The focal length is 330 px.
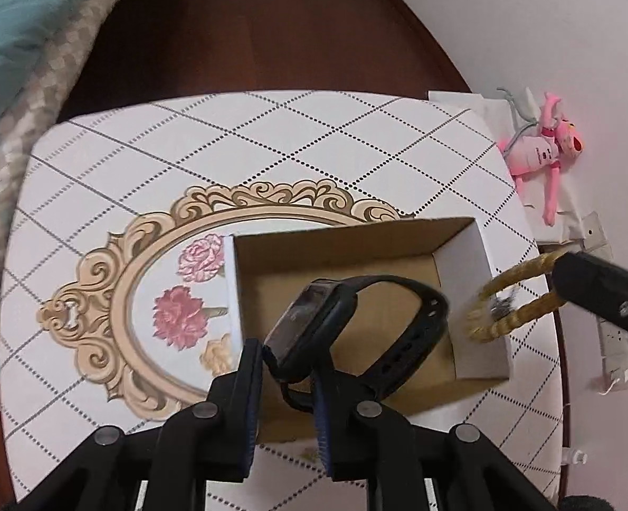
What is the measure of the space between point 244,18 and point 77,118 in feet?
3.656

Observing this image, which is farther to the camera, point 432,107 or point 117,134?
point 432,107

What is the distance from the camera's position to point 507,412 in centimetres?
24.6

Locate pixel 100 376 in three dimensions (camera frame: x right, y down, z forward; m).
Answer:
(-0.166, 0.096, 0.202)

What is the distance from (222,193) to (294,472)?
0.238m

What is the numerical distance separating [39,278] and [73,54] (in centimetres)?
40.6

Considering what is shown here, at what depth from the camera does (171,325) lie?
0.747 ft

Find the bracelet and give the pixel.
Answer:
(520, 316)

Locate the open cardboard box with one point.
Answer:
(465, 248)

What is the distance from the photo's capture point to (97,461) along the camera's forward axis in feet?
0.165

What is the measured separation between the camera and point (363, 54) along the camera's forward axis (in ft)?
3.451

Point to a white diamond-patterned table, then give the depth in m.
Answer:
(174, 158), 0.275 m

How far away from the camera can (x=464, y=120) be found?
0.360 meters

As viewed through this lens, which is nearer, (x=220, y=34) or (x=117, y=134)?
(x=117, y=134)

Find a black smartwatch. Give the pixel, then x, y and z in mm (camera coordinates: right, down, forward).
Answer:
(312,322), at (0, 21, 103)

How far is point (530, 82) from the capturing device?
2.216ft

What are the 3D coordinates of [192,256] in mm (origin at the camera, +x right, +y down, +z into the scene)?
(-98, 0, 248)

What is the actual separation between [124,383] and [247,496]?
0.129m

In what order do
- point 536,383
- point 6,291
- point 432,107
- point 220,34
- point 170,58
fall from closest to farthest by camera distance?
point 6,291 → point 536,383 → point 432,107 → point 170,58 → point 220,34

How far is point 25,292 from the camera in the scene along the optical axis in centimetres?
20.7

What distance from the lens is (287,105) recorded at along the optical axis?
1.037 feet
